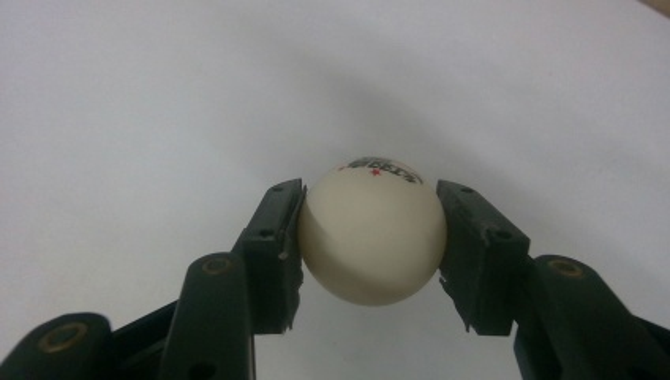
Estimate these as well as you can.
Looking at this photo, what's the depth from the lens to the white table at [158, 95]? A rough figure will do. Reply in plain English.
Looks like 0.18 m.
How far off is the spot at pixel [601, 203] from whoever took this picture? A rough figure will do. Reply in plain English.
0.18 m.
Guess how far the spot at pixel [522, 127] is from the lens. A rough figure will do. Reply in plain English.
Roughly 0.18 m from the viewpoint.
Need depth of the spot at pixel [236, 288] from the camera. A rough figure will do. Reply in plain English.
Somewhere near 0.06 m.
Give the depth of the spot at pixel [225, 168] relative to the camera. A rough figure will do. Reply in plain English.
0.18 m from the camera.
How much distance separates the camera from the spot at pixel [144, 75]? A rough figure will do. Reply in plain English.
0.18 m from the camera.
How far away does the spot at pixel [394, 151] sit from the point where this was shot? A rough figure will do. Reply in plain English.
Its depth is about 0.18 m.
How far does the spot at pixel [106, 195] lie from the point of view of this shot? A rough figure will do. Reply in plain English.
The spot at pixel [106, 195] sits about 0.17 m away.
